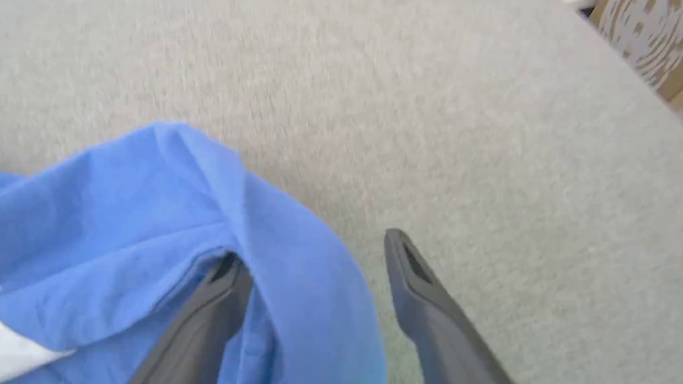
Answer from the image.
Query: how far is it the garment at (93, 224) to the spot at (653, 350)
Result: Roughly 24.7 centimetres
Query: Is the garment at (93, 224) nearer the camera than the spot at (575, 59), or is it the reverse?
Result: The garment at (93, 224)
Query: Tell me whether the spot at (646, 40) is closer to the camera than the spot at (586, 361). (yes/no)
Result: No
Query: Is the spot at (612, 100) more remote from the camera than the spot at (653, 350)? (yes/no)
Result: Yes
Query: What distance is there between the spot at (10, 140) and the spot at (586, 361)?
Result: Roughly 32.3 centimetres
